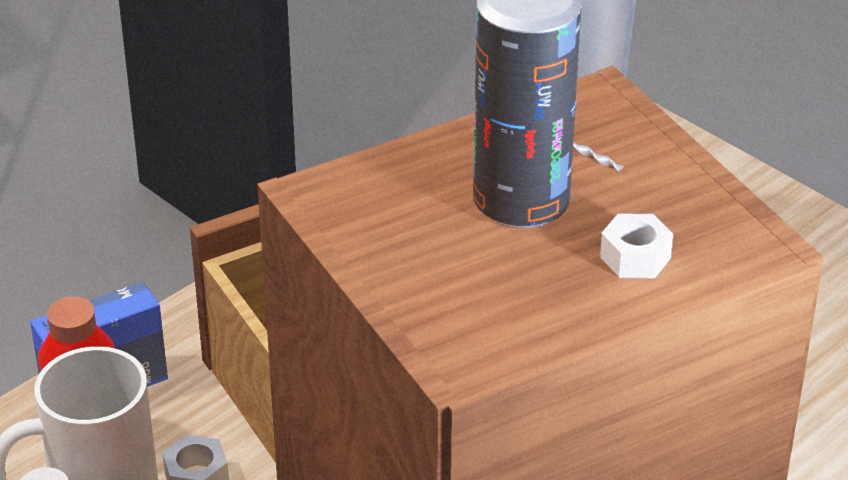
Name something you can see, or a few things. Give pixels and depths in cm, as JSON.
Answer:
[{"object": "nut", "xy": [636, 245], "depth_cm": 108.2}]

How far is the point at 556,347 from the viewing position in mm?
1021

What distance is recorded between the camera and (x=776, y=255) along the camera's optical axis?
107.6 cm

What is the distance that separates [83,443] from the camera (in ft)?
4.031

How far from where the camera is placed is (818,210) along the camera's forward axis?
5.109 feet

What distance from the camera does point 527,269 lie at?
106.7 cm

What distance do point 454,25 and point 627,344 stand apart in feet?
8.045

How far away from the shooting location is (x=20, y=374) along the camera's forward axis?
2781 millimetres

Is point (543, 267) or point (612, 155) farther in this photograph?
point (612, 155)

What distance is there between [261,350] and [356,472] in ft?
0.583

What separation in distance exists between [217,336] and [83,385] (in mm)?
113

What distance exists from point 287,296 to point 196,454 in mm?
243

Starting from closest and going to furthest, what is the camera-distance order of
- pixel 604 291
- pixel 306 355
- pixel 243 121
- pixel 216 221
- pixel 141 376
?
pixel 604 291
pixel 306 355
pixel 141 376
pixel 216 221
pixel 243 121

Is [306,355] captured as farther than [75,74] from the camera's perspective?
No

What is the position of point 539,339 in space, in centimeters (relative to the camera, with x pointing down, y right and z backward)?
(5.0, 5.8, -102.6)

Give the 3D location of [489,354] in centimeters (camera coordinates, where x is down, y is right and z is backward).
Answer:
(5.7, 3.3, -101.7)

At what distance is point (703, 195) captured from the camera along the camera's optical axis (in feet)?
3.660

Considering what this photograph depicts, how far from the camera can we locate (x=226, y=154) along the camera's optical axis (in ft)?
9.411
